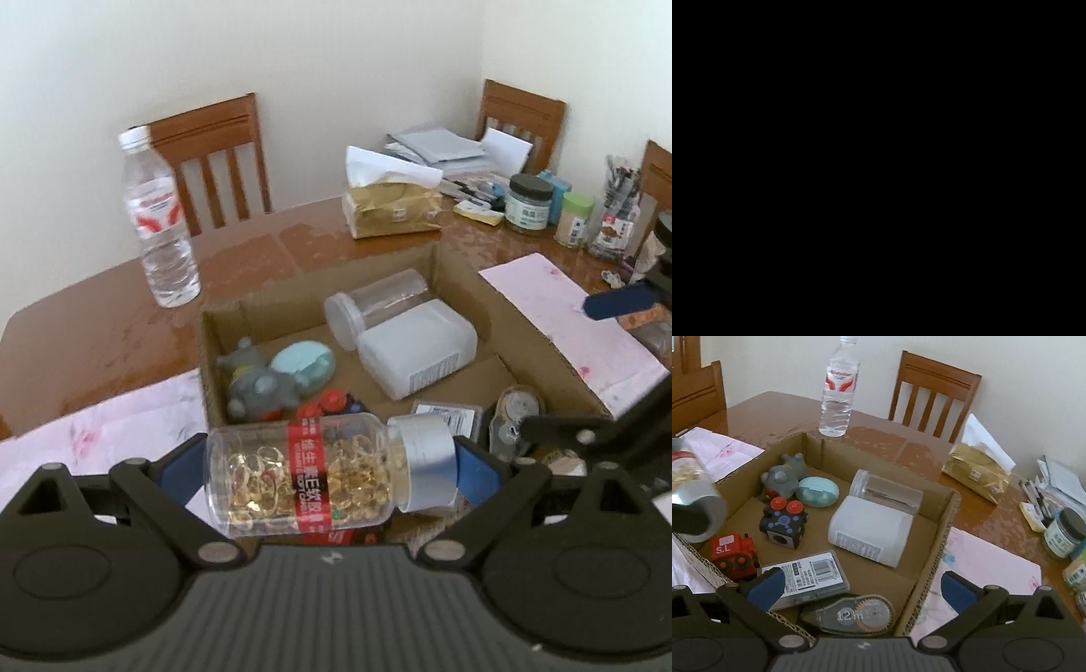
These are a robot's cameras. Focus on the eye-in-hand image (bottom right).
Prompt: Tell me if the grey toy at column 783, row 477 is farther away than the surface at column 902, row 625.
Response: yep

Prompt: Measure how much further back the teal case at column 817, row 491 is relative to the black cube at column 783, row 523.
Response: about 0.062 m

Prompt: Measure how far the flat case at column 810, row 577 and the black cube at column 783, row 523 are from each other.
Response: about 0.069 m

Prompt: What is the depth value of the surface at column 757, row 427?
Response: about 0.475 m

